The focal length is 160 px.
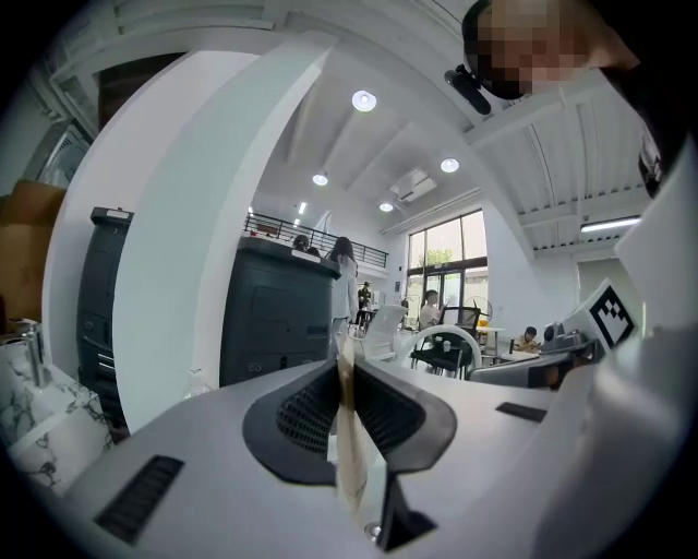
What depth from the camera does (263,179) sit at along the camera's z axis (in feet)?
16.339

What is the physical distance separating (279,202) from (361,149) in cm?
336.7

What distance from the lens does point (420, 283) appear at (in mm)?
6088

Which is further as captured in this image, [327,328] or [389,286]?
[389,286]

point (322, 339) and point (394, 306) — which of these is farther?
point (394, 306)

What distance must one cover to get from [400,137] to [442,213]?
3.043m

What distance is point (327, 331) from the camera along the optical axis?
754 mm

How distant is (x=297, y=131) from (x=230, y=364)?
584.6 cm

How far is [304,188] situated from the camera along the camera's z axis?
18.328 feet

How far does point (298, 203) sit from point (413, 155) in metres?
4.275

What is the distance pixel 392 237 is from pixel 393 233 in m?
0.234

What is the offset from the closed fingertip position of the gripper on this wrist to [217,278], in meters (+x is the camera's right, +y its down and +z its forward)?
(-0.316, -0.055, 0.227)

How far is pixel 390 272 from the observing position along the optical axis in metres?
7.141

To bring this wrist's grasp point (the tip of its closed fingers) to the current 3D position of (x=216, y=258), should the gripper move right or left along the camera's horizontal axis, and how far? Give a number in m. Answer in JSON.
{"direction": "left", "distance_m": 0.289}

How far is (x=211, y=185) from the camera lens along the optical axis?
25.0 cm

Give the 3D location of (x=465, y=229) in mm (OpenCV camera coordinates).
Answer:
(4032, -1695, 4773)

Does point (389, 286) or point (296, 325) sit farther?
point (389, 286)

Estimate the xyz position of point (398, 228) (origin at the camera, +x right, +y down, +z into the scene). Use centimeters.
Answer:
(228.6, -223.3, 686.6)

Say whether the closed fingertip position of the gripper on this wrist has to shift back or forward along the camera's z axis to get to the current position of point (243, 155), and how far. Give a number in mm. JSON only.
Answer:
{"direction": "forward", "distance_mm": 172}

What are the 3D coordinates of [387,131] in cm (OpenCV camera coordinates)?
(111.8, -401.0, 350.5)

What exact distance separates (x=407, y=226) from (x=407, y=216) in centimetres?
46.3

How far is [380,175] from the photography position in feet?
16.796

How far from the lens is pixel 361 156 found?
4504mm

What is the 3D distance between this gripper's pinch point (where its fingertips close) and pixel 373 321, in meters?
1.211

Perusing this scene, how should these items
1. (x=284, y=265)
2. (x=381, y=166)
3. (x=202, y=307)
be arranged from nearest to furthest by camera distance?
1. (x=202, y=307)
2. (x=284, y=265)
3. (x=381, y=166)

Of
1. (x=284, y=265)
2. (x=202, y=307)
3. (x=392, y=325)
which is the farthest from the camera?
(x=392, y=325)

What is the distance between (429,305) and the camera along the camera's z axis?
266.7 centimetres
